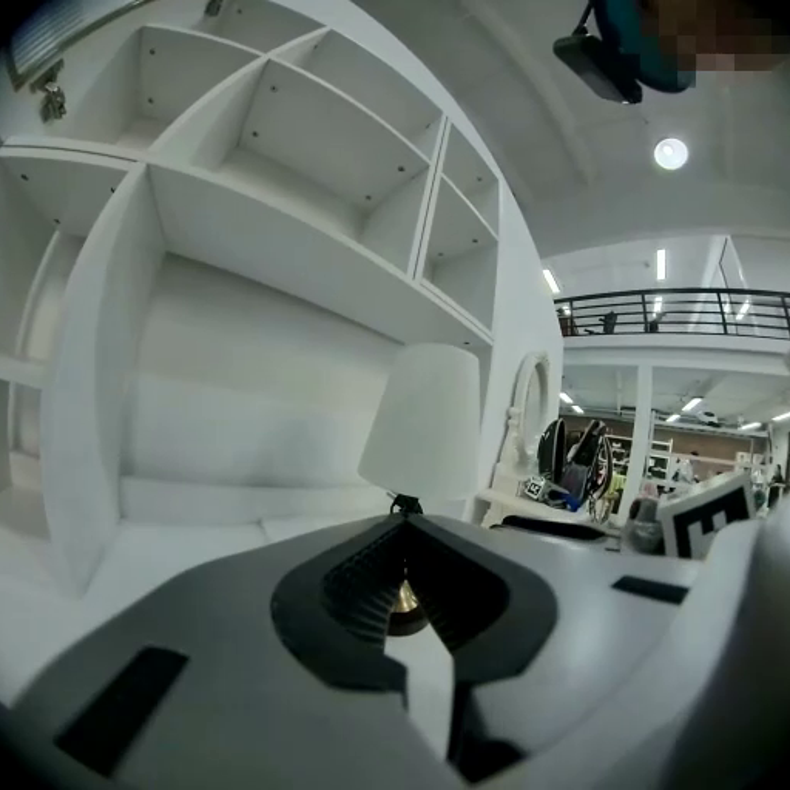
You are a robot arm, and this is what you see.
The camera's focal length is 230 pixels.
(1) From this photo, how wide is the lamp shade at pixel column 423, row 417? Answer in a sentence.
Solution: From the image, the width of the lamp shade at pixel column 423, row 417 is estimated at 13.2 cm.
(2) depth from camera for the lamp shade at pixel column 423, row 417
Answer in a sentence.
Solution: The camera is separated from the lamp shade at pixel column 423, row 417 by 25.8 cm.
